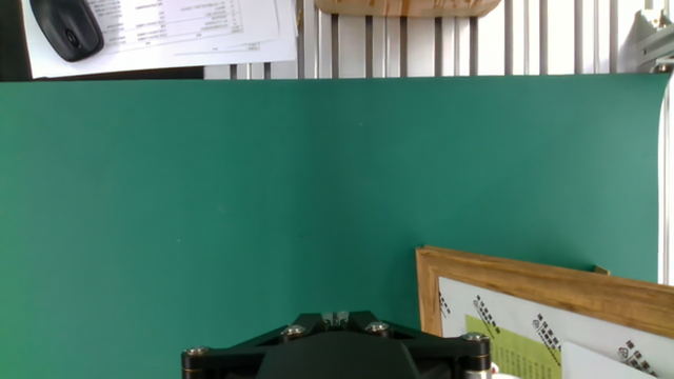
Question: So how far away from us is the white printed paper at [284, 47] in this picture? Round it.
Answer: roughly 0.56 m

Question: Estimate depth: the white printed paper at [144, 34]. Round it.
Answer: roughly 0.57 m

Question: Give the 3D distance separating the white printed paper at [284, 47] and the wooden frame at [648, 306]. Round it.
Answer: roughly 0.44 m

